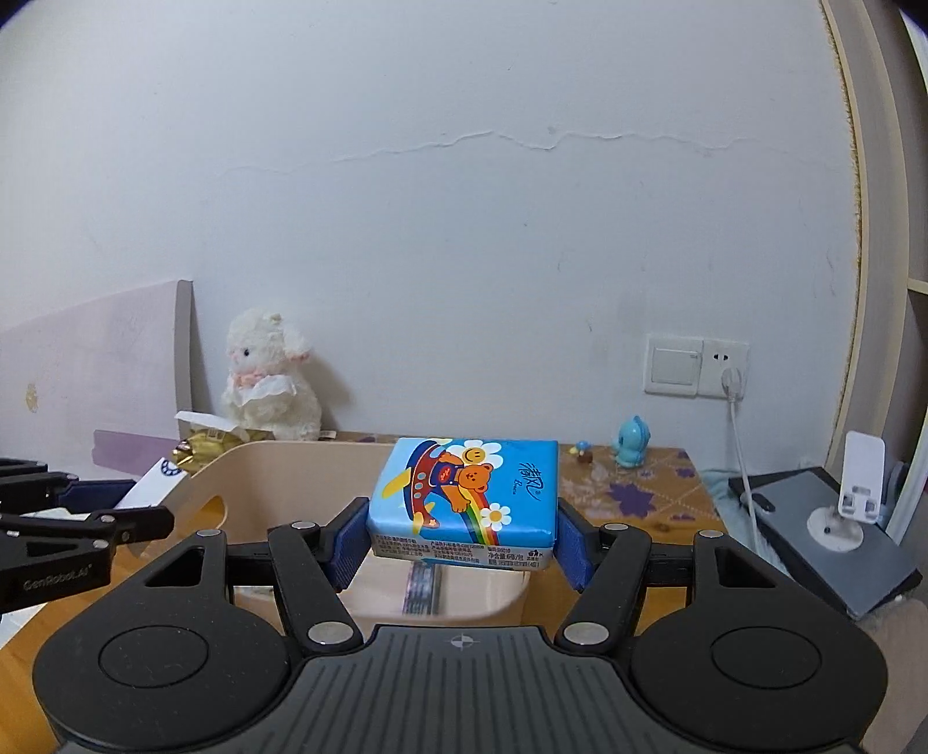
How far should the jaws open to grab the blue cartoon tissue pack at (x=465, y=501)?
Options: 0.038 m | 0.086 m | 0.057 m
0.057 m

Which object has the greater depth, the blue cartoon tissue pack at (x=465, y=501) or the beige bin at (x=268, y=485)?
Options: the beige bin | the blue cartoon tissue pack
the beige bin

